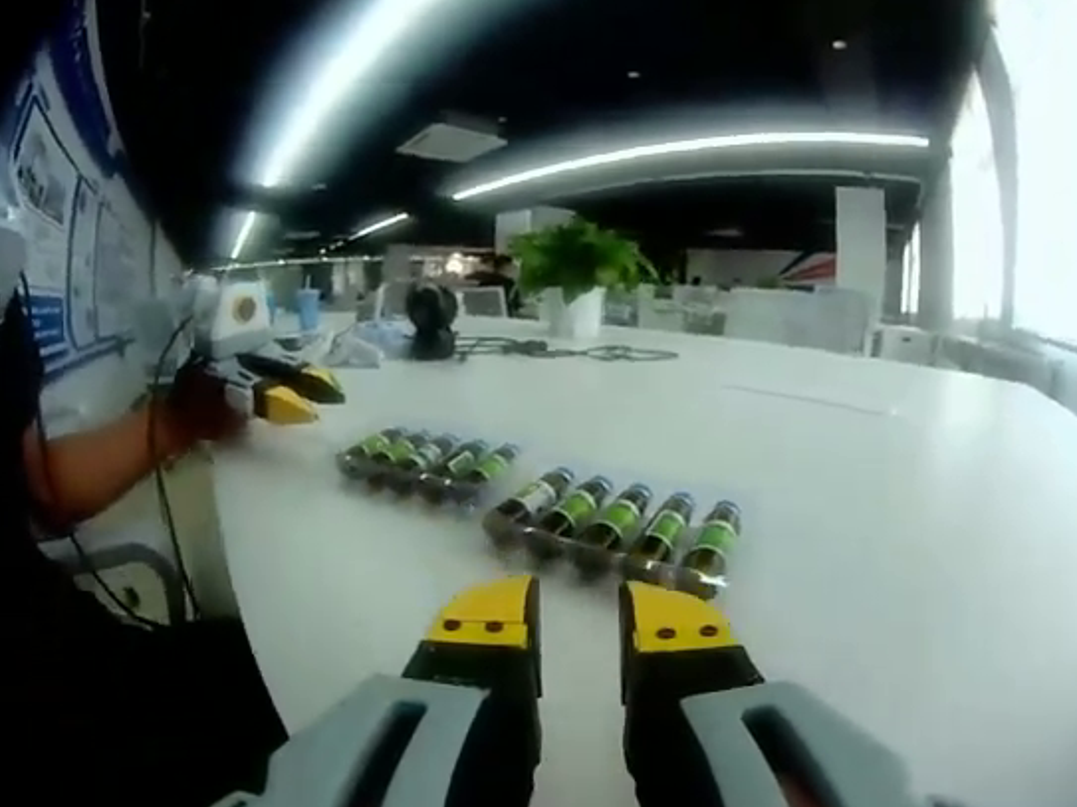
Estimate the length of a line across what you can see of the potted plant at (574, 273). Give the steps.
True size ~ 25.8 cm
Edge pixels: (541, 296), (626, 240)
Apparent size = sqrt((626 - 541)**2 + (296 - 240)**2) = 102 px
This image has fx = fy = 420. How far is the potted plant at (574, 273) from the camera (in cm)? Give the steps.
Distance = focal length * true size / apparent size = 420 * 25.8 / 102 = 106.2 cm
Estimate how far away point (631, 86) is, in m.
3.012
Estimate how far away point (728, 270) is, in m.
5.047
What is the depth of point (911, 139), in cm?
265.9
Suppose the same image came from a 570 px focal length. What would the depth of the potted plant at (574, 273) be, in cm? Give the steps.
Distance = focal length * true size / apparent size = 570 * 25.8 / 102 = 144.2 cm
